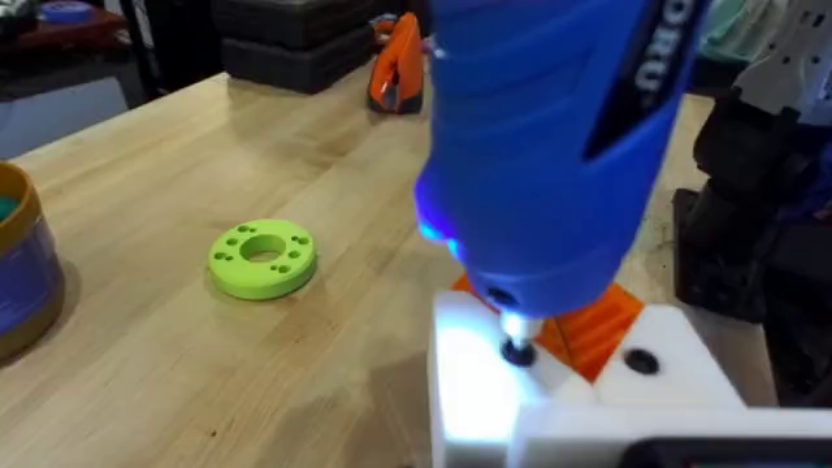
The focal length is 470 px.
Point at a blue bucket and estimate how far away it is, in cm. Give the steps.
Pixel: (24, 265)
Edge pixels: (32, 183), (32, 345)
Apparent span = 345 − 183 = 162 px
True span ≈ 11.2 cm
Distance from the camera = focal length × true span ÷ apparent span = 470 × 11.2 ÷ 162 = 32.5 cm
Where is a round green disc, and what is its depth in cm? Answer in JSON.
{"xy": [263, 258], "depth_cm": 42.1}
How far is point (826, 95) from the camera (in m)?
0.34
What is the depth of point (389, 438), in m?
0.30
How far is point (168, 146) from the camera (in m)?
0.57
